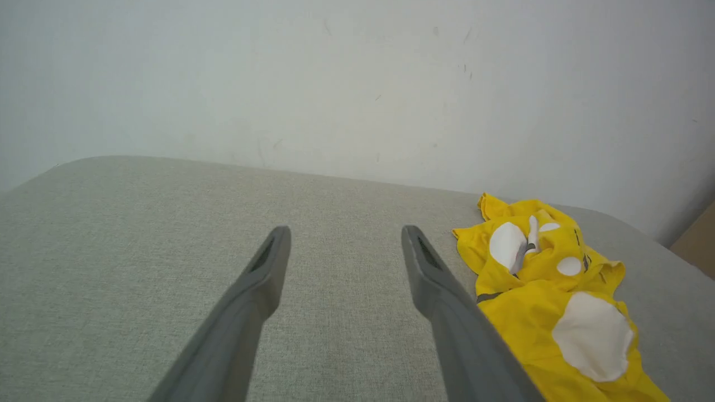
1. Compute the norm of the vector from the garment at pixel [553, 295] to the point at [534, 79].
546 millimetres
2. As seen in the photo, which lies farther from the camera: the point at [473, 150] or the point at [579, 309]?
the point at [473, 150]
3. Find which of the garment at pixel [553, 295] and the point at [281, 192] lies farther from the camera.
the point at [281, 192]
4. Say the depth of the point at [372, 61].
548 millimetres
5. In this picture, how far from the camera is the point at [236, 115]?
580 millimetres
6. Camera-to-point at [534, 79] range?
590 millimetres
